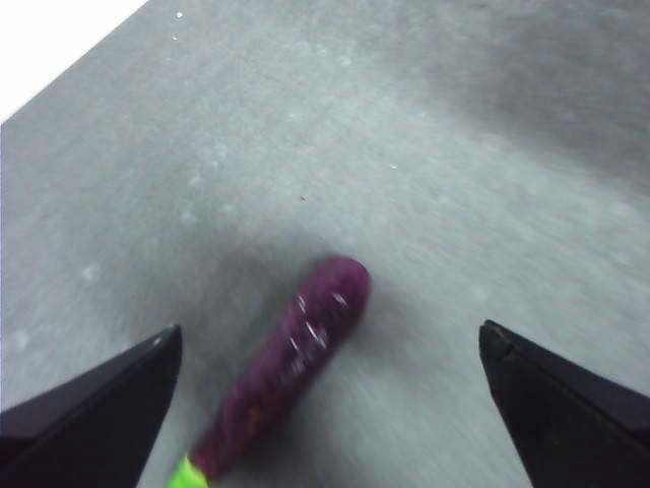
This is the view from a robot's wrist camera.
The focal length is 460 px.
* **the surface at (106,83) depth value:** 442 mm.
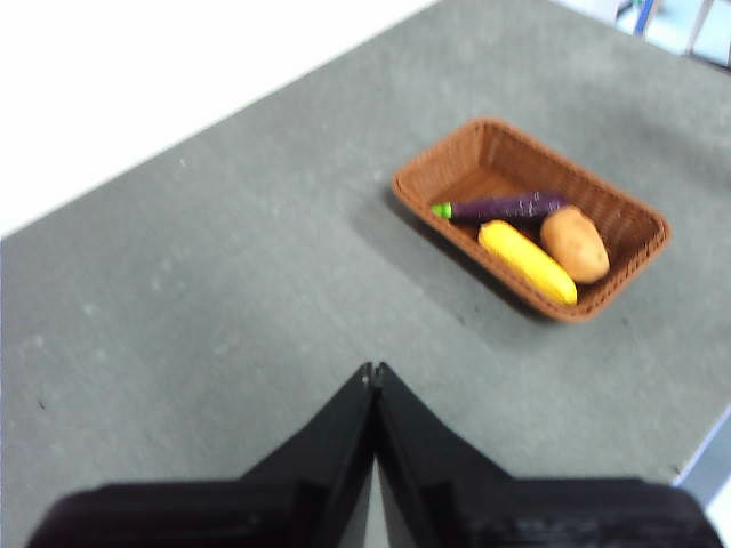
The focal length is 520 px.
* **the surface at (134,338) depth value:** 618 mm.
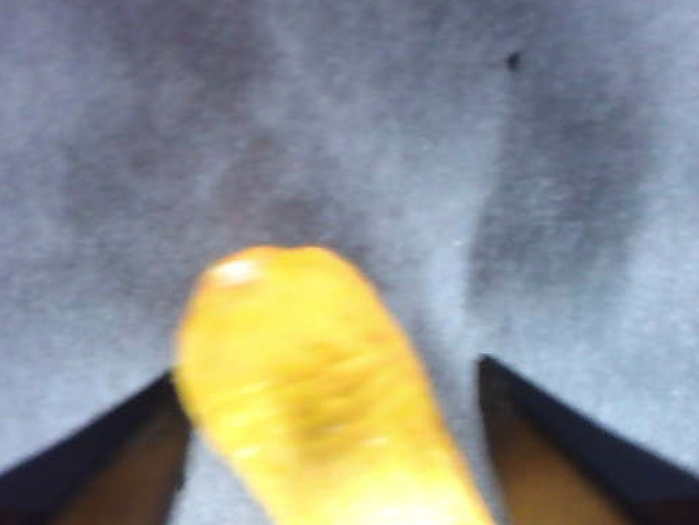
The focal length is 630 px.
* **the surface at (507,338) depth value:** 157 mm.
